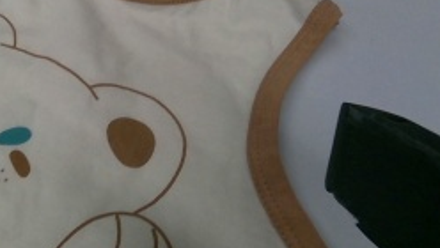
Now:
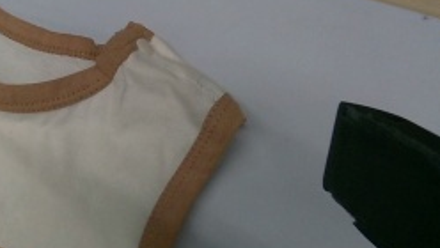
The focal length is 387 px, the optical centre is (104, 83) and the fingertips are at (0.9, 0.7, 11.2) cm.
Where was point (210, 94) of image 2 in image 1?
out of view
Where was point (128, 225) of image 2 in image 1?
[245, 85]
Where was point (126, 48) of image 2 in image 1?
out of view
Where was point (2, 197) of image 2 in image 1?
[142, 60]
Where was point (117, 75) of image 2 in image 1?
out of view
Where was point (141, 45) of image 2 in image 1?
out of view
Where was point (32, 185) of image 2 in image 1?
[166, 53]
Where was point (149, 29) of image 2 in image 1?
out of view
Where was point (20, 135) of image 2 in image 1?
[151, 21]
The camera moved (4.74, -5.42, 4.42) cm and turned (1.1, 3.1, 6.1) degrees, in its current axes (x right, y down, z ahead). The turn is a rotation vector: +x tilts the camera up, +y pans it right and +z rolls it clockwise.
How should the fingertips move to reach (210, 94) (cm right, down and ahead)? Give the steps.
Same point in image 1: out of view, so can't triangulate
Depth by eye ≈ 15.8 cm
Right of the camera = (x - centre x) * depth / focal length = (210 - 104) * 15.8 / 387 = 4.3 cm
Down from the camera = (y - centre y) * depth / focal length = (94 - 83) * 15.8 / 387 = 0.4 cm
From the fingertips = (right, down, depth) - fingertips = (4.3, 0.4, 15.8) - (0.9, 0.7, 11.2) = (3.4, -0.3, 4.6) cm
Would the fingertips close on that exact spot? no
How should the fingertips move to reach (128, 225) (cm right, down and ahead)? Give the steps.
Same point in image 1: (245, 85)
Lens distortion: small
With the camera's turn undone = (245, 85) rotated by (-1.1, -3.1, -6.1) degrees = (222, 79)
Parallax in y = 79 - 225 = -146 px
Pixels from centre = 79 - 83 = -4 px
Depth = (focal length * move down - pixels from centre * move ahead) / parallax = (387 * (-5.42) - (-4) * 4.42) / (-146) = (-2097.54 - (-17.68)) / (-146) = -2079.86 / (-146) = 14.2 cm
Right of the camera = (x - centre x) * depth / focal length = (128 - 104) * 14.2 / 387 = 0.9 cm
Down from the camera = (y - centre y) * depth / focal length = (225 - 83) * 14.2 / 387 = 5.2 cm
From the fingertips = (right, down, depth) - fingertips = (0.9, 5.2, 14.2) - (0.9, 0.7, 11.2) = (0.0, 4.5, 3.0) cm
Would the fingertips close on that exact spot? no
